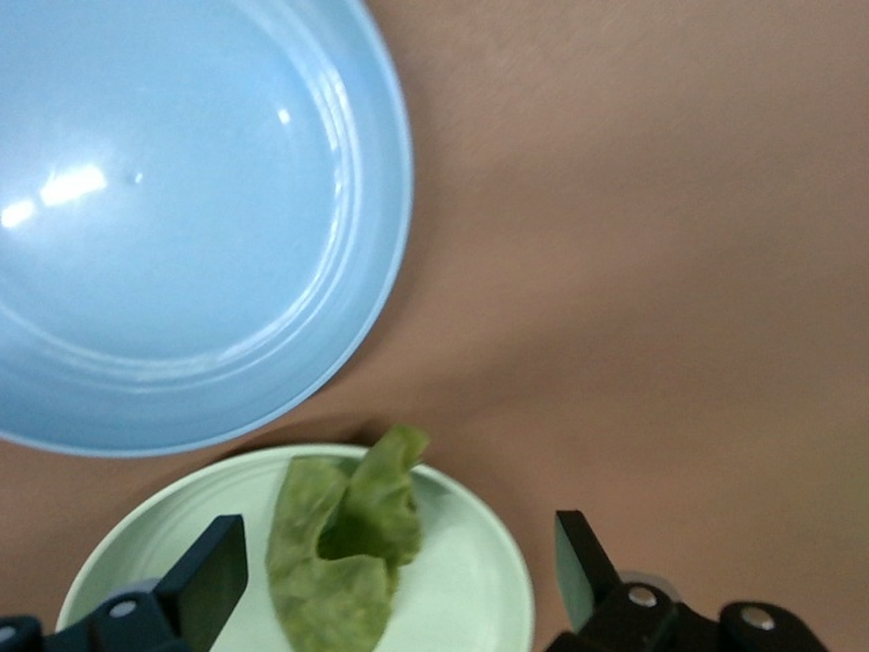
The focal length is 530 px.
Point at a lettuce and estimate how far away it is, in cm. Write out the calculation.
Location: (345, 533)
Endpoints: (270, 534), (421, 542)
Apparent size = √((421 - 270)² + (542 - 534)²) = 151 px
Real size ≈ 6.3 cm
Distance from the camera = focal length × real size / apparent size = 530 × 6.3 / 151 = 22.1 cm
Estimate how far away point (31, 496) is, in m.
0.22
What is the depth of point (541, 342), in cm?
23.7
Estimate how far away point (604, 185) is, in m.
0.23
